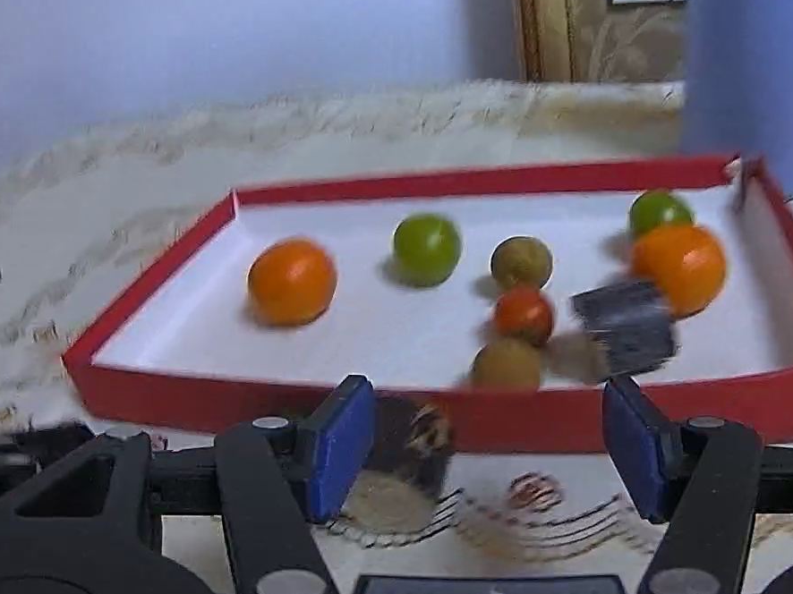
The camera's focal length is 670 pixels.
Suppose the arm on whichever side of the frame is closer handles the small tomato at 524,315. Is that the right-side arm?
(a) yes
(b) no
(a)
Suppose a light puff of air blows the dark cut log slightly toward the camera's right. Do the dark cut log and the blue kettle end up closer together or further apart?
(a) closer together
(b) further apart
(a)
If paper is unrolled rightward across the image from beyond both, which of the dark cut log or the blue kettle vanishes under it second?
(a) the blue kettle
(b) the dark cut log
(a)
Which would a tape measure from the camera show a bigger reading for, the blue kettle or the dark cut log?
(a) the dark cut log
(b) the blue kettle
(b)
If the green fruit at 426,250 and the blue kettle were each laid flat in a case, which would need the shorter case, the blue kettle or the green fruit at 426,250?
(a) the blue kettle
(b) the green fruit
(b)
